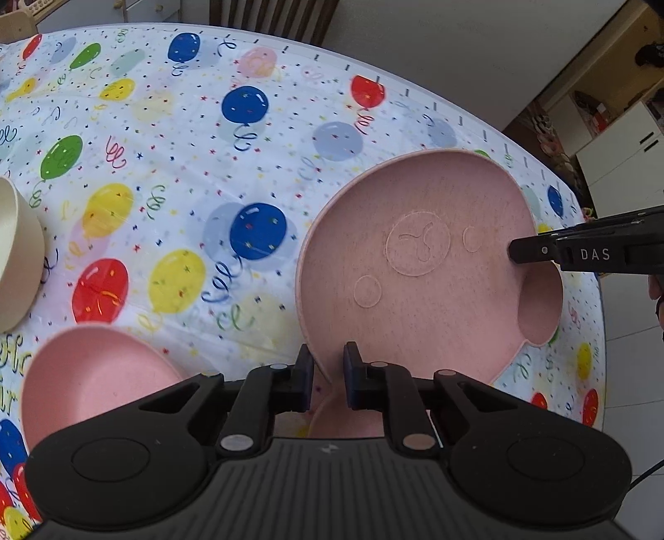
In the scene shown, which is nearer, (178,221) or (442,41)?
(178,221)

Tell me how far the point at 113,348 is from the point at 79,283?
0.070 m

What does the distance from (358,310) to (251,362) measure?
74 mm

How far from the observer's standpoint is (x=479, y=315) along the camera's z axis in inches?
7.94

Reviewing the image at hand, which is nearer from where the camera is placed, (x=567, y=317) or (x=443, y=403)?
(x=443, y=403)

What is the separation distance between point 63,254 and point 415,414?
9.35 inches

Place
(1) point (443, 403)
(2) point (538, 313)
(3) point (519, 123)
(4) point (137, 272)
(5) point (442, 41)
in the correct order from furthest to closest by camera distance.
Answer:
(3) point (519, 123)
(5) point (442, 41)
(2) point (538, 313)
(4) point (137, 272)
(1) point (443, 403)

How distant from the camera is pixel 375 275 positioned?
6.90 inches

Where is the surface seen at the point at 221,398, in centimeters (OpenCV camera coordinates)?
(-3.2, 3.6, 8.3)

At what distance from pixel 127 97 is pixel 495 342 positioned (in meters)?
0.387

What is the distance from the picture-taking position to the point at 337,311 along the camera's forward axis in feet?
0.527

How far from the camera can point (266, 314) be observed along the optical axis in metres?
0.194

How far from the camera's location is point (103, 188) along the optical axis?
18.6 centimetres

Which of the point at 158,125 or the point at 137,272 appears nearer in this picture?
the point at 137,272

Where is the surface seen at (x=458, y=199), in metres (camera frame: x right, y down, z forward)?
(0.085, -0.051, 0.186)

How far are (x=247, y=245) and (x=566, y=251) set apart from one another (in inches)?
7.93

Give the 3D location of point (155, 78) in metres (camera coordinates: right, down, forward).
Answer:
(-0.173, -0.199, 0.229)

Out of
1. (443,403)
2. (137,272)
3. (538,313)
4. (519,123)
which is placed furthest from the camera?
(519,123)

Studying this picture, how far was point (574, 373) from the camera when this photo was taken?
256 mm

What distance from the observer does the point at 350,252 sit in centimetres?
16.4

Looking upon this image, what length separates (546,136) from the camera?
1806mm

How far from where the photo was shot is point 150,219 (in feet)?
0.627

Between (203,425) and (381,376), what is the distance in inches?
2.38
